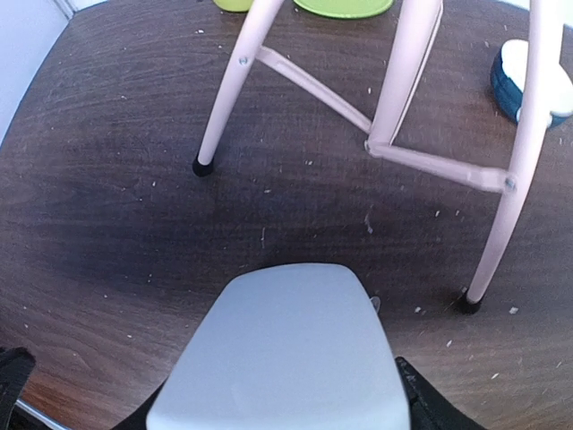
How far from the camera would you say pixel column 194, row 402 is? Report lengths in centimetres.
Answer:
Maybe 6.2cm.
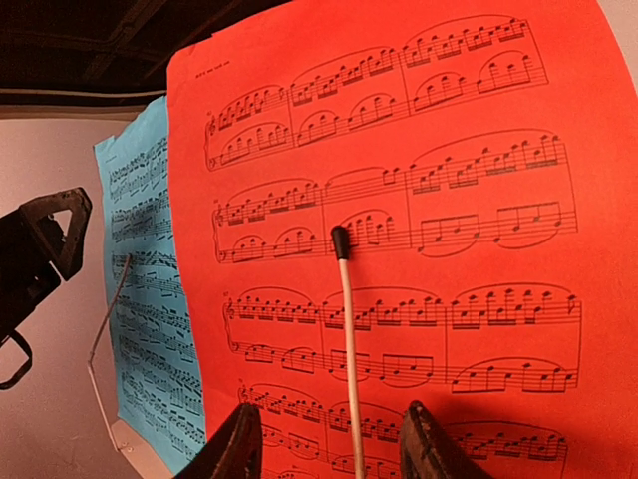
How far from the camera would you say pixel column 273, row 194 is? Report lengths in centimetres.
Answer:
Maybe 14.4cm.
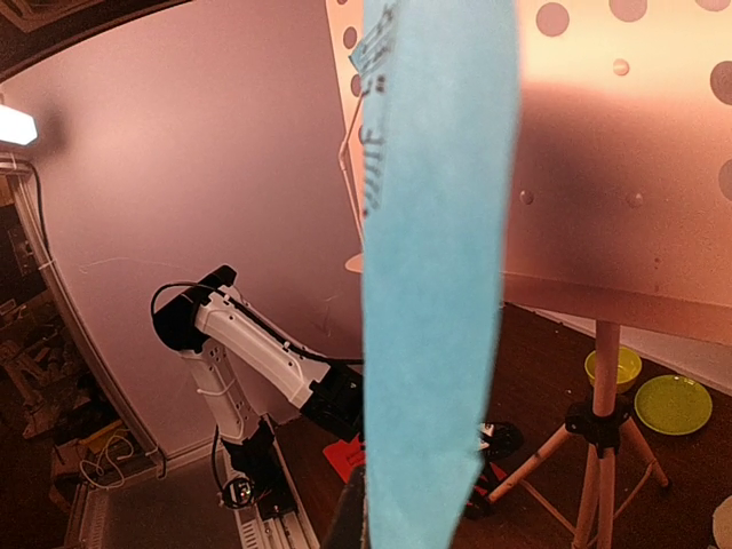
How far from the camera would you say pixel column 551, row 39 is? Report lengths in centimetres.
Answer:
Maybe 15.7cm.
